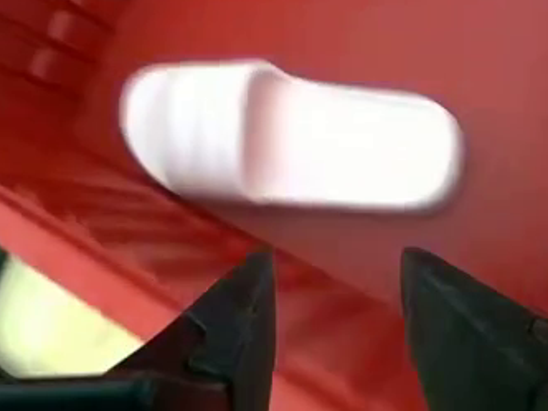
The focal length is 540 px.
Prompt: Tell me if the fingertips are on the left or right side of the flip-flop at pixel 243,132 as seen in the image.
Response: right

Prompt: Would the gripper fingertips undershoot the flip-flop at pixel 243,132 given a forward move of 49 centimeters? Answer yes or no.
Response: no

